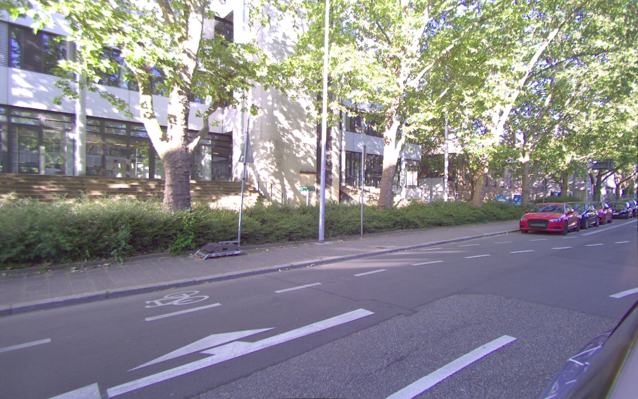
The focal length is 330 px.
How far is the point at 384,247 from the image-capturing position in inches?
401

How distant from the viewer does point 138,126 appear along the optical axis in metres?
23.3

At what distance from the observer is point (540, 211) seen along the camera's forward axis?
50.9 feet

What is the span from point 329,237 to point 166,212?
516cm

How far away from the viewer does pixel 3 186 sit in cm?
1163

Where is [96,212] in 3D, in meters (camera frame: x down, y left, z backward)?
(0.37, 4.90, -7.40)

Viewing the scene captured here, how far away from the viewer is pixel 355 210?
1336 centimetres

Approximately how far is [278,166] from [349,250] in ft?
35.9

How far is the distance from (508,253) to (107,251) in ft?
33.3

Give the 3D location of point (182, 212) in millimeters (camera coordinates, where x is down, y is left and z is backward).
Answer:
(404, 3290, -8240)

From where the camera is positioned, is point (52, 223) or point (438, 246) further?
point (438, 246)

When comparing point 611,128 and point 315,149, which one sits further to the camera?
point 611,128

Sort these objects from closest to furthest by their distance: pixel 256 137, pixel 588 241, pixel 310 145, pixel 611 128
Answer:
1. pixel 588 241
2. pixel 256 137
3. pixel 310 145
4. pixel 611 128

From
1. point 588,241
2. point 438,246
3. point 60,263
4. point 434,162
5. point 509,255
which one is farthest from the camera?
point 434,162

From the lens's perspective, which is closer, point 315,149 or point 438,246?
point 438,246

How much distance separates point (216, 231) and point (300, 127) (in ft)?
41.9

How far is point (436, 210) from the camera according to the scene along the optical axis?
1679 centimetres

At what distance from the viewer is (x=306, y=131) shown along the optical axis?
20570 mm

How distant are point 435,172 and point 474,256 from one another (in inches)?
1356

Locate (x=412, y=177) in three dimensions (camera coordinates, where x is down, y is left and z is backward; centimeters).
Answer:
(-200, -1095, -3685)

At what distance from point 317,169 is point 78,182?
12577 mm

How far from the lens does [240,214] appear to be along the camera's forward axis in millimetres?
9788

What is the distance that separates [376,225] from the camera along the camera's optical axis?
12710 mm
